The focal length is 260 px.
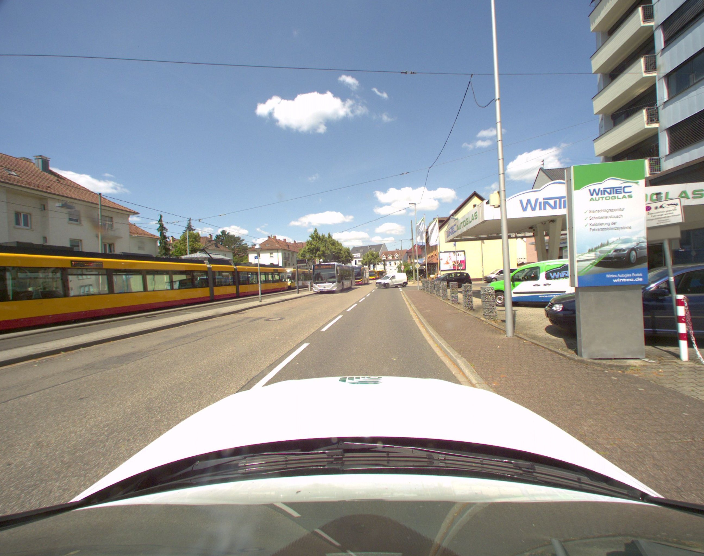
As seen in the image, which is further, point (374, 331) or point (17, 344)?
point (17, 344)

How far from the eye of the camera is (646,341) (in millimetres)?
4897

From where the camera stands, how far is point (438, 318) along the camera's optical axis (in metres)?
8.59

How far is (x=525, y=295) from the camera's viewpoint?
33.6 feet

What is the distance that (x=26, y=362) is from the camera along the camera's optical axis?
5.32m

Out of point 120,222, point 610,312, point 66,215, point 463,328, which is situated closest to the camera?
point 610,312

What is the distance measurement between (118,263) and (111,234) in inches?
875

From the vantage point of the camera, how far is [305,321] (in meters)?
9.05

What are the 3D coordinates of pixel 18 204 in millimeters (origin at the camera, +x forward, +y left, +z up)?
(22520, 28945, 6044)

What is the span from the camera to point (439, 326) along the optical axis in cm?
738

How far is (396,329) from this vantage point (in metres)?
7.74

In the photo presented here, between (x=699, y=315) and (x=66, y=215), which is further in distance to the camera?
(x=66, y=215)

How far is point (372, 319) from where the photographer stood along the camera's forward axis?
9.17 metres

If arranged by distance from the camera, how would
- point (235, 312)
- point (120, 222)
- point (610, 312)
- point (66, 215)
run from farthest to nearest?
point (120, 222)
point (66, 215)
point (235, 312)
point (610, 312)

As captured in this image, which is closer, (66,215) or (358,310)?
(358,310)

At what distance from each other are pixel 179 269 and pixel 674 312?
21.3 m

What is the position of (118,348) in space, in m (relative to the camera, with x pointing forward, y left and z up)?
(6.24, 5.65, -1.69)

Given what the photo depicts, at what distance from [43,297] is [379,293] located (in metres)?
19.1

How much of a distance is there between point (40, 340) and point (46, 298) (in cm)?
378

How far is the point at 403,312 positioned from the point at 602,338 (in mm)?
7136

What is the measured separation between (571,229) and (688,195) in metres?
11.0

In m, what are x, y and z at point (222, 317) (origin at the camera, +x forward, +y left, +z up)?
(11.37, 5.81, -1.74)

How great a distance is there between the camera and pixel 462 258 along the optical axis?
38586 mm
